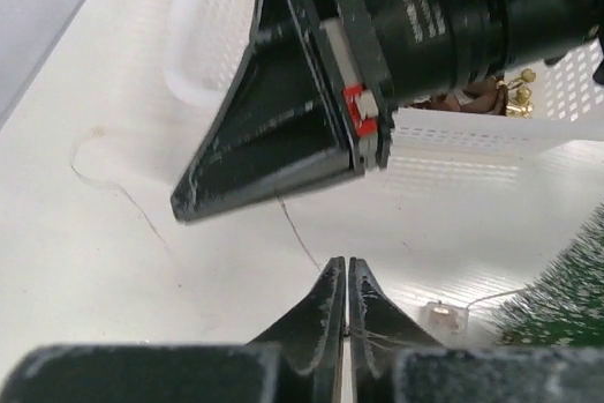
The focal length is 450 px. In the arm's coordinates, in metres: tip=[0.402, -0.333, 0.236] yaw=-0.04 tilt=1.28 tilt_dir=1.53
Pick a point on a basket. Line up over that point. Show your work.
Basket: pixel (211, 14)
Where the gripper would land: (348, 347)
Gap right in the picture ≈ -0.112 m
Gap up in the picture ≈ 0.254 m
Picture right, in the arm's axes = (cos(yaw), sin(yaw)) = (cos(-0.04), sin(-0.04)) = (0.999, -0.040)
Picture up, in the arm's axes = (-sin(yaw), cos(yaw)) = (0.040, 0.999)
Move = gap right · picture right + gap up · picture up = -0.112 · (0.999, -0.040) + 0.254 · (0.040, 0.999) = (-0.102, 0.258) m
New position = tip + move = (0.402, -0.333) + (-0.102, 0.258) = (0.300, -0.075) m
Length of the move = √((-0.102)² + 0.258²) = 0.277 m
Lined up already (within 0.02 m)? 0.277 ≥ 0.02, so no
